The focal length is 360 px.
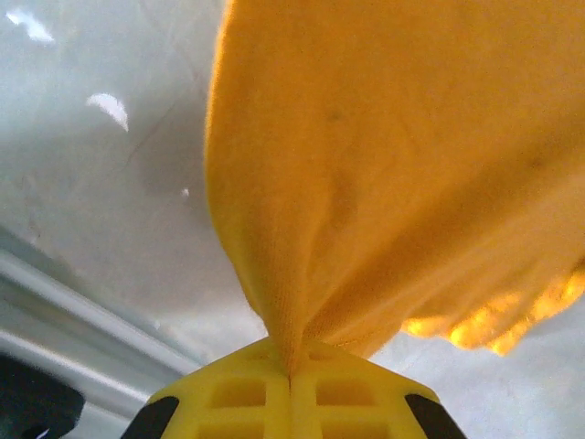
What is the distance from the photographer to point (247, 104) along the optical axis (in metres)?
0.085

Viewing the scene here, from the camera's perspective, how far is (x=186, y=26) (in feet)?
0.253

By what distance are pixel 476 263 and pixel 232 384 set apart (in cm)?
9.7

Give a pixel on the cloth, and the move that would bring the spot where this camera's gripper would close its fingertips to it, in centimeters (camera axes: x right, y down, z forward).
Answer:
(384,183), offset (2.7, -4.6, 1.1)

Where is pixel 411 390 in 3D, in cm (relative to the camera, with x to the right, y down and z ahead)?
(2.2, 3.1, 6.4)

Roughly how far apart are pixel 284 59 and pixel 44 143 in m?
0.061

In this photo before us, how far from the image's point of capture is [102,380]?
5.38 inches

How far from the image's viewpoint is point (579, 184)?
0.374 ft

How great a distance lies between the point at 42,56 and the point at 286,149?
5.7cm

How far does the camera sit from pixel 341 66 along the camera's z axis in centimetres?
8.5

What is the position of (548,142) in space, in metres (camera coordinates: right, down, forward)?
(0.078, -0.023, 0.106)

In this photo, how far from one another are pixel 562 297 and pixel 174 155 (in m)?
0.162

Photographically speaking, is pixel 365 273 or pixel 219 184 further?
pixel 365 273

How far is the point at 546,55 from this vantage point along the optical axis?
92 millimetres

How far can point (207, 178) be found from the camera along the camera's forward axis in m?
0.096

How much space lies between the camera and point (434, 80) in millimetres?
92

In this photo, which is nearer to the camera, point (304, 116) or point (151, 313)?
point (304, 116)

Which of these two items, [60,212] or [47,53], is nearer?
[47,53]
